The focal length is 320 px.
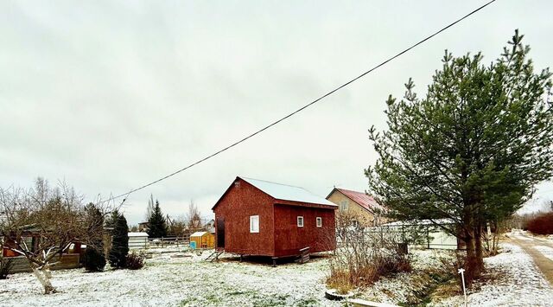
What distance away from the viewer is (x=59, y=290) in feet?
33.5

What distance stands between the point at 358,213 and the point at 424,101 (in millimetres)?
25674

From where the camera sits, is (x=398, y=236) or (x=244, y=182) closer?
(x=398, y=236)

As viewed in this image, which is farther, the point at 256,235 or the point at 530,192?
the point at 256,235

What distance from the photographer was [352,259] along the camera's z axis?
9.97 metres

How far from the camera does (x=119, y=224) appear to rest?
1588cm

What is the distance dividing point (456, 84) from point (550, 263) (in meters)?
9.61

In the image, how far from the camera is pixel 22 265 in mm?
15609

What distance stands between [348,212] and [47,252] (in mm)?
26917

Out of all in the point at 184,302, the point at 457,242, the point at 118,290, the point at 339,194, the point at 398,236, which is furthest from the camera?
the point at 339,194

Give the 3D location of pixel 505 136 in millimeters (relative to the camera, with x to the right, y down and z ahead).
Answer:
(6224, -469, 8547)

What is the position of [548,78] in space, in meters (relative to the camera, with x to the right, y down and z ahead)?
(7.21, -1.99, 8.36)

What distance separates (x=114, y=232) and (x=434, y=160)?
14.6 metres

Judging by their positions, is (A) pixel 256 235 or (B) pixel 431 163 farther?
(A) pixel 256 235

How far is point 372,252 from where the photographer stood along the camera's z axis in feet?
34.8

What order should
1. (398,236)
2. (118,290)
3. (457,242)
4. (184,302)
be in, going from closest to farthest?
(184,302) < (118,290) < (398,236) < (457,242)

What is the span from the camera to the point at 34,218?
12.6 metres

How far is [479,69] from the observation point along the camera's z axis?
8.91m

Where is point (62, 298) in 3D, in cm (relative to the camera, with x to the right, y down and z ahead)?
(-600, 407, 884)

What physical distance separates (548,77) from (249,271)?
12079mm

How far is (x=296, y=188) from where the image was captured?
21.1 meters

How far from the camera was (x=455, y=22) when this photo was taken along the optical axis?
5605mm

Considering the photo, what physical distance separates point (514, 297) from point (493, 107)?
186 inches
